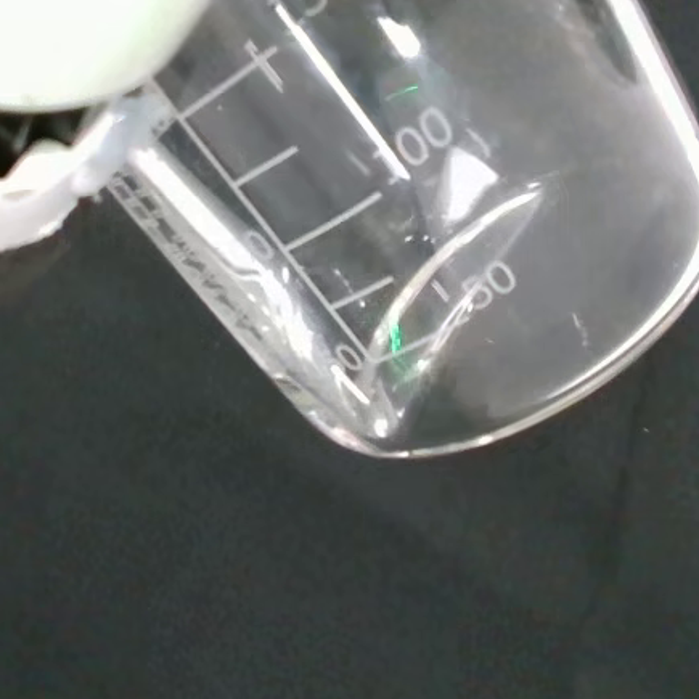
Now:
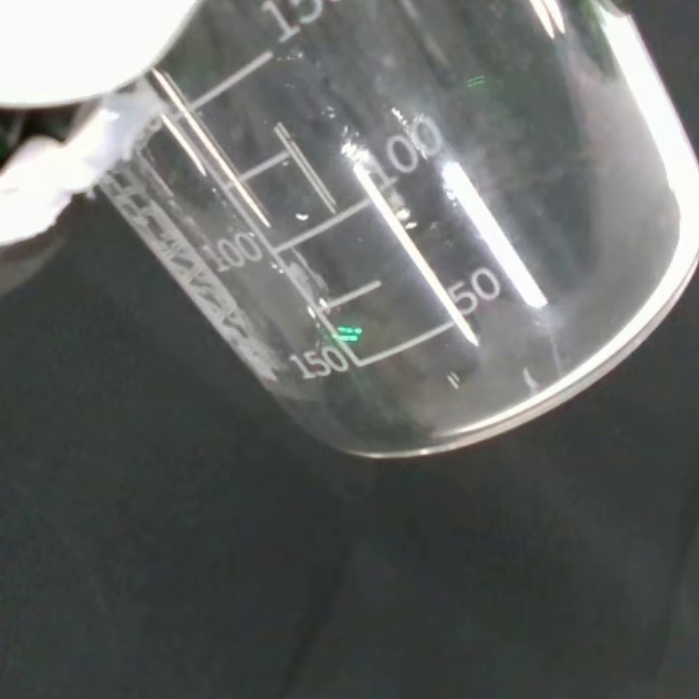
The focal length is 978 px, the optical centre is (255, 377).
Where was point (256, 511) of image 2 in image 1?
[433, 616]
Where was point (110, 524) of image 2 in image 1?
[263, 636]
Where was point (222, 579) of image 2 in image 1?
[405, 697]
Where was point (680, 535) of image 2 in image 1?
out of view
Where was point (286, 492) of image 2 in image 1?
[466, 592]
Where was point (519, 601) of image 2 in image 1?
out of view
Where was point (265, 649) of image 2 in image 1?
out of view
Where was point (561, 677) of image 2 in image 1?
out of view
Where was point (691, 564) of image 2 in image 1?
out of view
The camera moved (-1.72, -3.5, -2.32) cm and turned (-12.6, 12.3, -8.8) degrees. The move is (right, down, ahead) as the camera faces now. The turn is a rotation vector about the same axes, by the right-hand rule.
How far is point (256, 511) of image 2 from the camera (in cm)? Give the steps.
In image 1: (433, 616)
Lens distortion: small
Corrected for the turn = (433, 616) rotated by (12.6, -12.3, 8.8) degrees = (198, 402)
Disparity in y = 402 - 511 = -109 px
Pixels from centre = 402 - 377 = 25 px
Depth = (focal length * move down - pixels from centre * move ahead) / disparity = (978 * (-3.5) - 25 * (-2.32)) / (-109) = (-3423 - (-58)) / (-109) = -3365 / (-109) = 30.9 cm
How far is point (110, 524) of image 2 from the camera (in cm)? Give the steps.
In image 1: (263, 636)
Lens distortion: small
Corrected for the turn = (263, 636) rotated by (12.6, -12.3, 8.8) degrees = (30, 401)
Disparity in y = 401 - 524 = -123 px
Pixels from centre = 401 - 377 = 24 px
Depth = (focal length * move down - pixels from centre * move ahead) / disparity = (978 * (-3.5) - 24 * (-2.32)) / (-123) = (-3423 - (-55.68)) / (-123) = -3367.32 / (-123) = 27.4 cm
